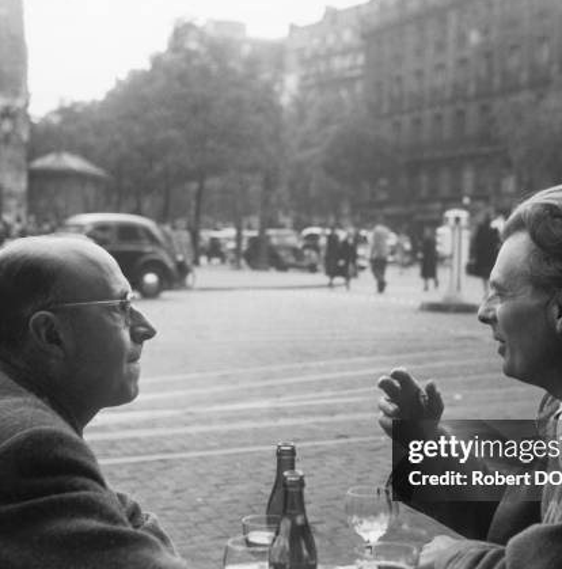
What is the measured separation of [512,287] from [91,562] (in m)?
0.96

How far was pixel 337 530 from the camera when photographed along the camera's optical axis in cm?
500

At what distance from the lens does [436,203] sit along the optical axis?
64953 mm

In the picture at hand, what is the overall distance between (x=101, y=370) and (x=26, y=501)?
0.41m

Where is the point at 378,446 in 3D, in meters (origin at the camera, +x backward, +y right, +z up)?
(-7.01, 0.64, -1.07)

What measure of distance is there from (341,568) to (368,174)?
61.7m

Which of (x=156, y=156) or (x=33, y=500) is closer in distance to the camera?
(x=33, y=500)

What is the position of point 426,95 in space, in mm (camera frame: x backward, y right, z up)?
(-65517, 8927, 11531)

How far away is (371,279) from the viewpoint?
1285 inches

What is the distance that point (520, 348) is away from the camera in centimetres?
206

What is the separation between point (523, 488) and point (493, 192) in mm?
58190

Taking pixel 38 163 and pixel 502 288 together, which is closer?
pixel 502 288

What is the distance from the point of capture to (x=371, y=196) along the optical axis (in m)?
67.3

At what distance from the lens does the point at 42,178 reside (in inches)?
1531

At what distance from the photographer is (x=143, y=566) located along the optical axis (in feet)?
5.20

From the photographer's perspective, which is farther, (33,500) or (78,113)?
(78,113)

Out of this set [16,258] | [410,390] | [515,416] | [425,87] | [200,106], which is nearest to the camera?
[16,258]

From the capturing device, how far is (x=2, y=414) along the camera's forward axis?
166 centimetres

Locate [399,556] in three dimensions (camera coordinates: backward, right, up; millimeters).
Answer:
(-1965, 220, -504)

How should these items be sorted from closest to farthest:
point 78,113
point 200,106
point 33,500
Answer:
point 33,500
point 200,106
point 78,113

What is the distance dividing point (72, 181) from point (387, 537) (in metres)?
37.9

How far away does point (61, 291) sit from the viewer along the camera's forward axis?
187 cm

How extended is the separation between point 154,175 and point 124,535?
38.6 m
